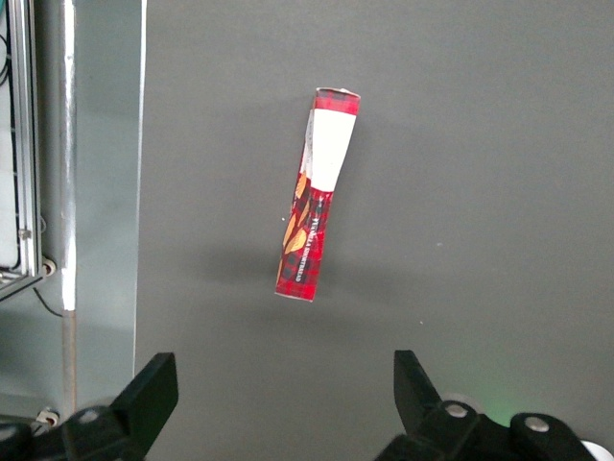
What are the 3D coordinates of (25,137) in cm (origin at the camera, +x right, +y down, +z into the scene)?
(-82.8, -28.4, 107.7)

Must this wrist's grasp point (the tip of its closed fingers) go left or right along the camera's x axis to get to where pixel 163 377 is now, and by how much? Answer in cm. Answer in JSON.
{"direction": "left", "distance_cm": 4.1}

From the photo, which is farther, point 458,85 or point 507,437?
point 458,85

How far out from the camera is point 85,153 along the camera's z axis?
119.6cm

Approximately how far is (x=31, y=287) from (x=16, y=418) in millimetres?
588

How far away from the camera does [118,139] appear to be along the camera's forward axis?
3.881 feet

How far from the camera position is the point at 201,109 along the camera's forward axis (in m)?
0.437

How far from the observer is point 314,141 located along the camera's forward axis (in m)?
0.346

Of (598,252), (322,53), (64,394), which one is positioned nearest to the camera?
(322,53)

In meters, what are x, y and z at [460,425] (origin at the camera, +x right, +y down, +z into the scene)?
(0.040, 0.050, 0.097)

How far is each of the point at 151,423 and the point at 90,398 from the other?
1.636 meters

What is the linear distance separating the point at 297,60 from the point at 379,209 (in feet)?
0.662

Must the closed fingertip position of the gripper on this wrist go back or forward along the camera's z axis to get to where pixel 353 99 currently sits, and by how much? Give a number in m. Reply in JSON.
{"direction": "forward", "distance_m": 0.174}

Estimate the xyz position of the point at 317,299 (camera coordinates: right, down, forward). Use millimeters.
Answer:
(10, 86, 506)

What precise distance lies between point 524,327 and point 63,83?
134.7 centimetres

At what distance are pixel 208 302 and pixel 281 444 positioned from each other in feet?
0.851

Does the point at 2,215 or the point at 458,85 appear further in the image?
the point at 2,215

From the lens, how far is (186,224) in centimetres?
47.5

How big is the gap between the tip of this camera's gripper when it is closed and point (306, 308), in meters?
0.349

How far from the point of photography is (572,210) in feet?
1.536

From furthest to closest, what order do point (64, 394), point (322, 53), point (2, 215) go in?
point (64, 394), point (2, 215), point (322, 53)

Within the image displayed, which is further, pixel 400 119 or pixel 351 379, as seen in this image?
pixel 351 379

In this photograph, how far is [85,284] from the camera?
131.3 centimetres

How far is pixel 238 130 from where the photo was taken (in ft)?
1.458

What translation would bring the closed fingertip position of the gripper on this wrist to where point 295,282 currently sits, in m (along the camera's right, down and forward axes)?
(-0.002, -0.003, 0.225)

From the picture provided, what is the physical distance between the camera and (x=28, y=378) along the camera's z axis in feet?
4.643

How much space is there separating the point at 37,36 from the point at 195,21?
968 millimetres
